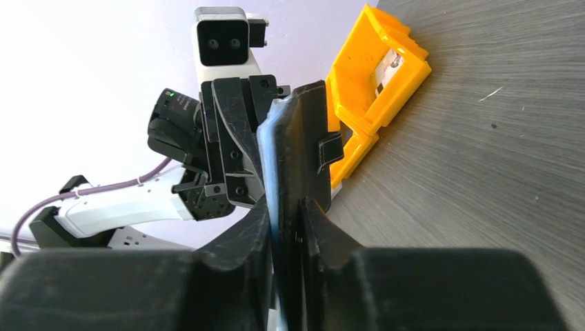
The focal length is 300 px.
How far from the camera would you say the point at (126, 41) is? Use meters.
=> 0.656 meters
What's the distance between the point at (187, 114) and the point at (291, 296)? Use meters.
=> 0.252 meters
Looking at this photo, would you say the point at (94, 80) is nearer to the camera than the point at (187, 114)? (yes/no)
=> No
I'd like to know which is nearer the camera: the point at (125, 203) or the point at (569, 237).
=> The point at (569, 237)
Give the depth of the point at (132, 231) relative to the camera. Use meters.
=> 0.471 meters
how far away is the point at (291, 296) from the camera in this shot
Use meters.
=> 0.105 meters
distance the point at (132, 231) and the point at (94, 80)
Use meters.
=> 0.412 meters
